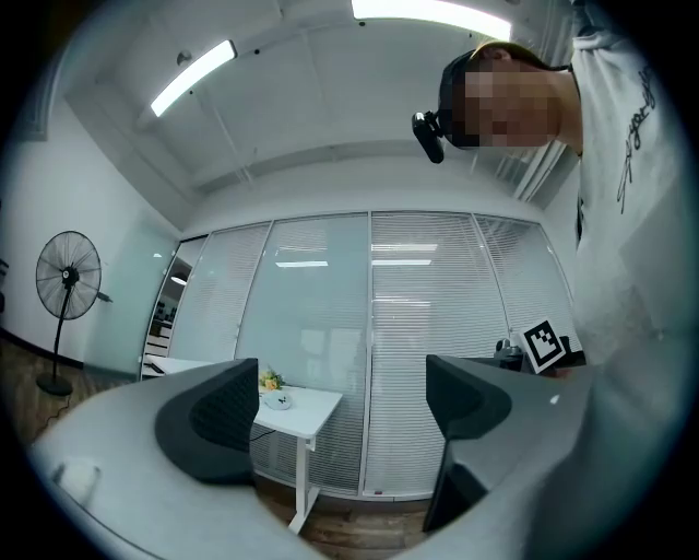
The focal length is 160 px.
> 500 centimetres — is the point at (376, 163) closer than that to the camera?
yes
> Please report the distance between the lens and the pouch at pixel (283, 399). Say it as you would aloud.
fifty-eight centimetres
> Which object has the greater depth, the point at (215, 249) or the point at (339, 160)?
the point at (339, 160)
> Is it the case that the point at (320, 322) lies farther from the camera than the point at (319, 133)?
no
> Can you tell me whether the point at (356, 221) or the point at (340, 328) is closer to the camera?
the point at (340, 328)
> What's the distance between the pouch at pixel (283, 399) and the point at (376, 163)? Say it as you would aloud.
two hundred fifty-six centimetres
